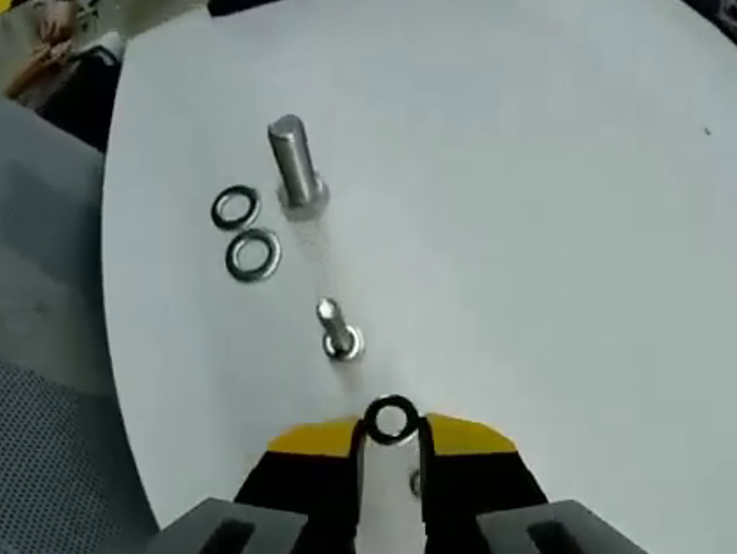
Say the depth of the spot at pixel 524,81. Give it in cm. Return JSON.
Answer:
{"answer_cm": 29.2}
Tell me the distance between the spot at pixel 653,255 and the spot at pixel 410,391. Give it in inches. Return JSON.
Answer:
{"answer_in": 8.1}
